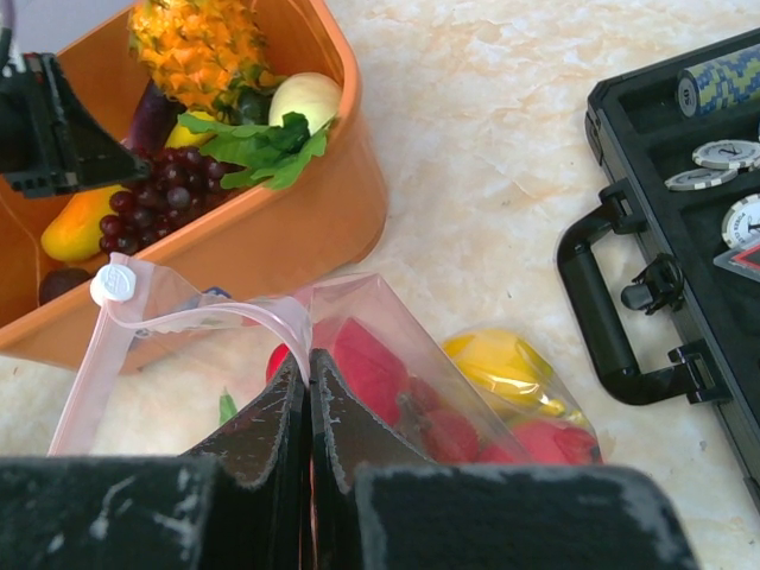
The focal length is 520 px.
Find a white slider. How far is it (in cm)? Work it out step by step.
Pixel: (113, 284)
Opposite edges: (95, 279), (135, 286)
Span in the image = √((135 - 95)² + (286 - 279)²) = 41 px
Actual span ≈ 1.4 cm
Depth = focal length · actual span / span in the image = 520 · 1.4 / 41 = 17.8 cm
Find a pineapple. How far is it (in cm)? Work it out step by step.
Pixel: (201, 49)
Opposite edges: (140, 62), (267, 62)
Span in the image = 267 - 140 = 127 px
Actual span ≈ 9.9 cm
Depth = focal length · actual span / span in the image = 520 · 9.9 / 127 = 40.5 cm
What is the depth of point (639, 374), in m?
0.33
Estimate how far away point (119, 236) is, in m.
0.47
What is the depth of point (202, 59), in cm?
39.0
